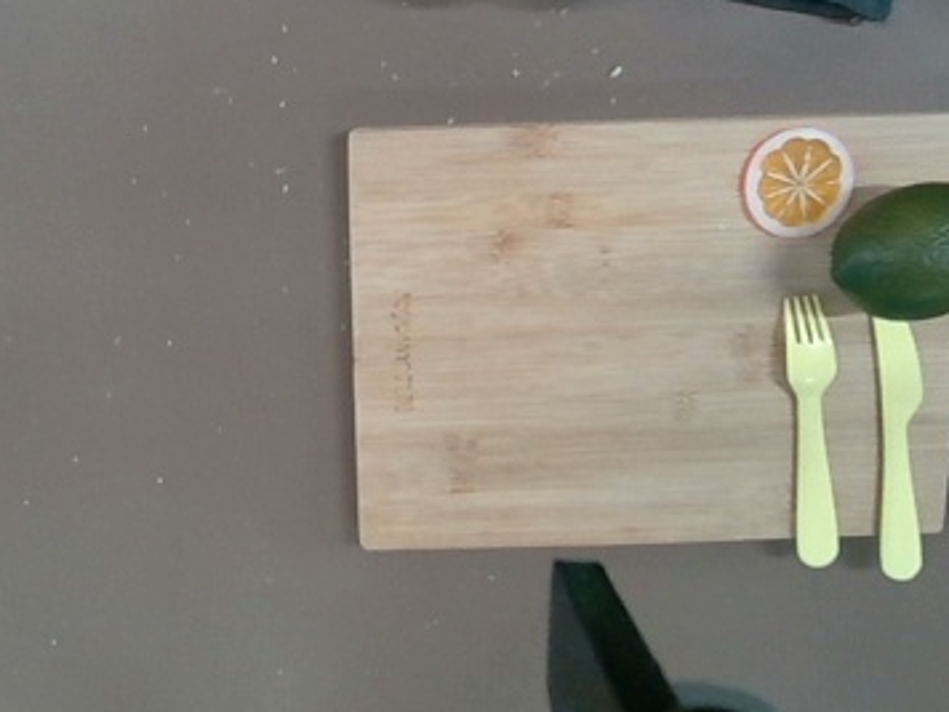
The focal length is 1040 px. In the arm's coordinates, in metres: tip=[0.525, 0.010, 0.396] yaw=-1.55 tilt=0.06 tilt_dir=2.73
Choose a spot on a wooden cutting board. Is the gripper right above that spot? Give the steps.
Wooden cutting board: at (569, 350)
Where the gripper would land: (315, 192)
Error right in the picture ≈ 0.135 m
Error up in the picture ≈ -0.086 m
Picture right, in the arm's axes = (cos(yaw), sin(yaw)) = (cos(-1.55), sin(-1.55)) = (0.021, -1.000)
Picture up, in the arm's axes = (-sin(yaw), cos(yaw)) = (1.000, 0.021)
Move = error right × picture right + error up × picture up = 0.135 × (0.021, -1.000) + (-0.086) × (1.000, 0.021) = (-0.083, -0.137) m
Goal = tip + move = (0.525, 0.010) + (-0.083, -0.137) = (0.442, -0.127) m
Distance to move = √((-0.083)² + (-0.137)²) = 0.160 m
Lined up (within 0.02 m)? 0.160 ≥ 0.02, so no
